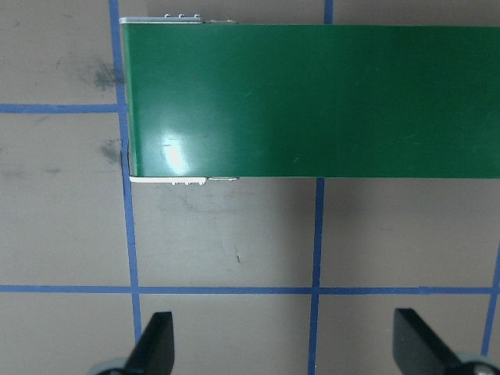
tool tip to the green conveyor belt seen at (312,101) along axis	21.7cm
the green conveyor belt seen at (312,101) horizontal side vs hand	right
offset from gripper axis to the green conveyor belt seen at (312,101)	4.9cm to the right, 12.3cm up
